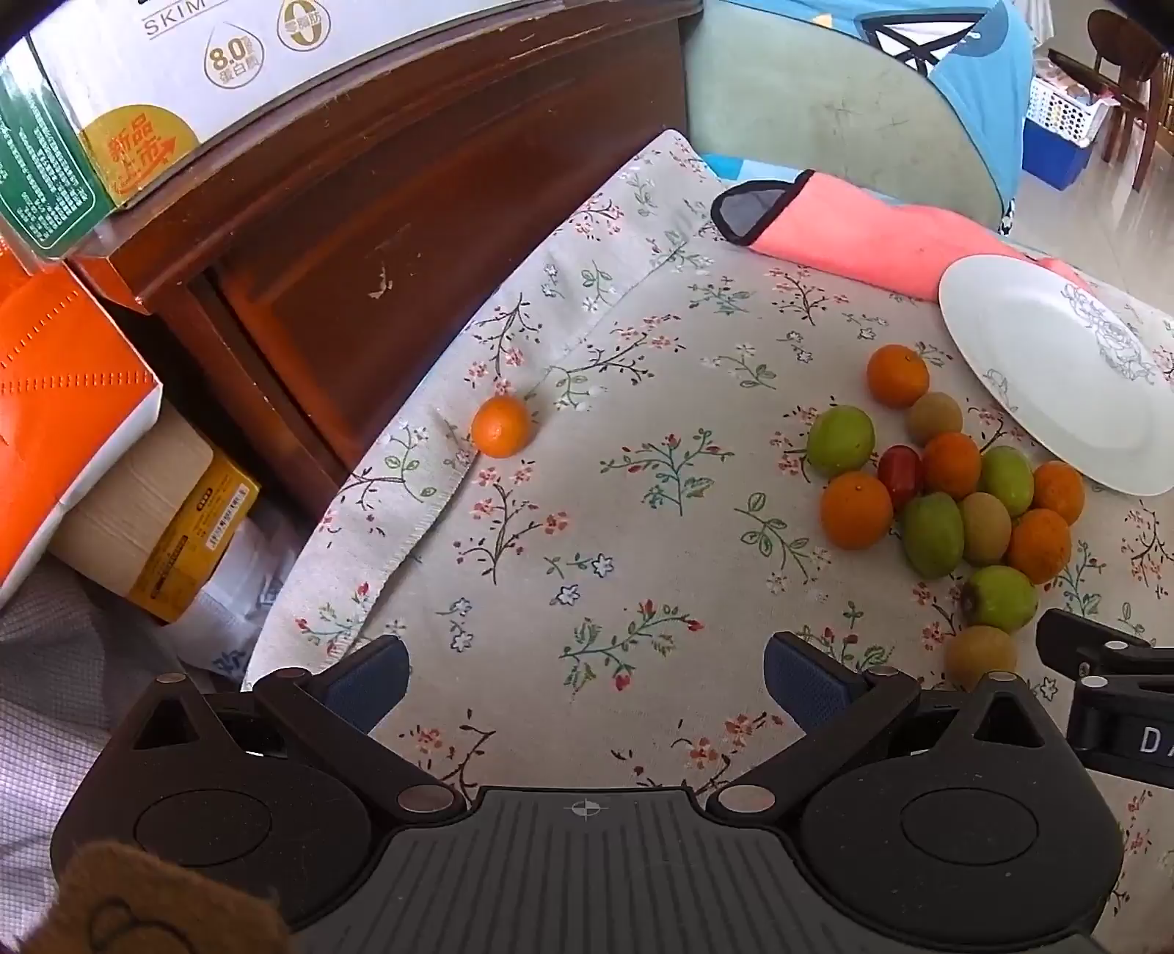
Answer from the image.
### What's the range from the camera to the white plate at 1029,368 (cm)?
24 cm.

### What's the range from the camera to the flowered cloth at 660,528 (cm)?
23 cm.

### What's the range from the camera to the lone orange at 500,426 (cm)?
25 cm.

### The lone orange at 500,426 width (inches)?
1 in.

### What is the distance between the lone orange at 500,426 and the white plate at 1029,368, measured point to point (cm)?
31 cm.

